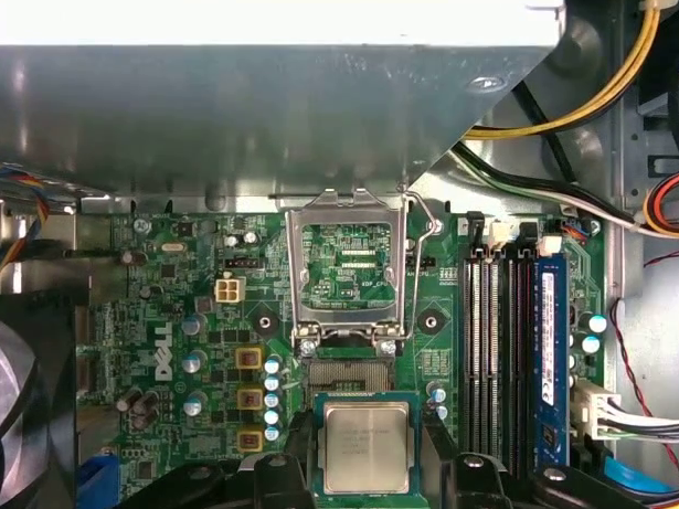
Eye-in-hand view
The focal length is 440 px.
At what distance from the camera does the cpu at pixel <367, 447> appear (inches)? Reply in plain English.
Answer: Looking through the camera, the cpu at pixel <367, 447> is about 5.9 inches away.
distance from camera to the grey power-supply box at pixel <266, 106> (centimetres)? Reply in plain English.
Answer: The z-distance from the camera to the grey power-supply box at pixel <266, 106> is 8.2 centimetres.
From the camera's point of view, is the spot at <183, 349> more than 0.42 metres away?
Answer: No
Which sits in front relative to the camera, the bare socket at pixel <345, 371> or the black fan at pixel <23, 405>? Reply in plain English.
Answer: Of the bare socket at pixel <345, 371> and the black fan at pixel <23, 405>, the lower depth value goes to the black fan.
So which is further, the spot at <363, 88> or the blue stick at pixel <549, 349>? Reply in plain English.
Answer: Between the blue stick at pixel <549, 349> and the spot at <363, 88>, the one that lies farther from the camera is the blue stick at pixel <549, 349>.
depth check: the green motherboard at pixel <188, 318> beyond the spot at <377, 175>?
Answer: Yes
